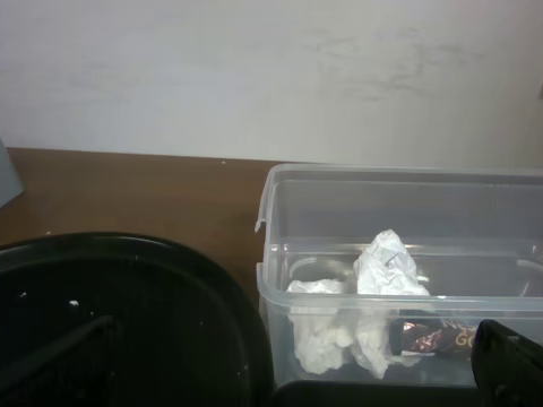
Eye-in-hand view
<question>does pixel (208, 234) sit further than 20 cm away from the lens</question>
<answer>Yes.</answer>
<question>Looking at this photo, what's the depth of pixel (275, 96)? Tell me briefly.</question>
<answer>Depth: 58.5 cm.</answer>
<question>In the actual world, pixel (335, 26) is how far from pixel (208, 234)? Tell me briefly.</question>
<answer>Around 34.8 cm.</answer>
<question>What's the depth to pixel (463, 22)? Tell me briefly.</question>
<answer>It's 49.9 cm away.</answer>
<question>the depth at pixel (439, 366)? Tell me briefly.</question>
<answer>Depth: 23.2 cm.</answer>
